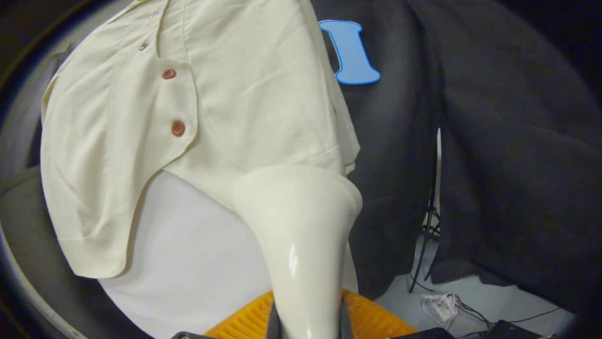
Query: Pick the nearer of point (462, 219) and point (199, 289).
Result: point (199, 289)
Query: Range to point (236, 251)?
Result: approx. 0.176 m
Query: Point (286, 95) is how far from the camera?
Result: approx. 0.191 m
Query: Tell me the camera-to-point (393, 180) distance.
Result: approx. 0.672 m
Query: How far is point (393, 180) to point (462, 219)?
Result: approx. 0.450 m
